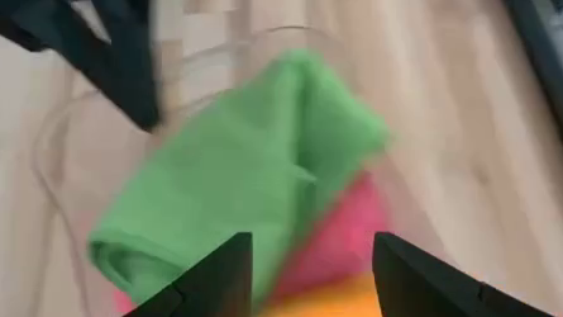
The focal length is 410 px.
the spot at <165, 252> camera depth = 18.0 centimeters
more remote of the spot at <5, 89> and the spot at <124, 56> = the spot at <5, 89>
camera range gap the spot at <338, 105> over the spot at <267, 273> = 3.5 centimeters
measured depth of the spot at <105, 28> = 15.6 centimeters
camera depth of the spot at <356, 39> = 37.6 centimeters
